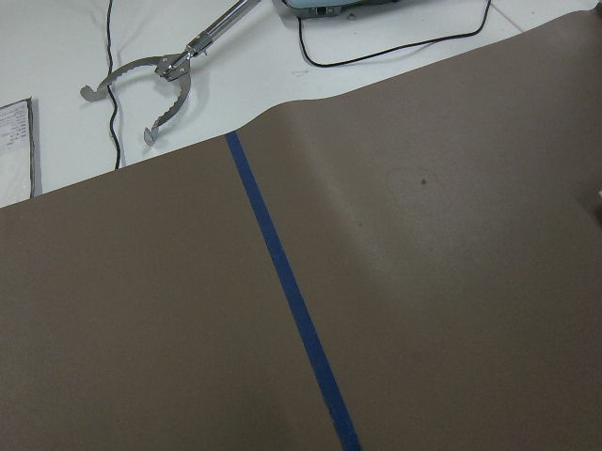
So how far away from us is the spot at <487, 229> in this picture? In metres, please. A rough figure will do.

0.30 metres.

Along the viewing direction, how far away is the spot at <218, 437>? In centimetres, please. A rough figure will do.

25 centimetres.

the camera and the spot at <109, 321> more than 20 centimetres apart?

Yes.

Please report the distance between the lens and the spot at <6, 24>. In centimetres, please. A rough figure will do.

70 centimetres.

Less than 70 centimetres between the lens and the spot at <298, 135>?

Yes.

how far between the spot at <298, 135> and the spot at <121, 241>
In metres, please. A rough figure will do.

0.16 metres.

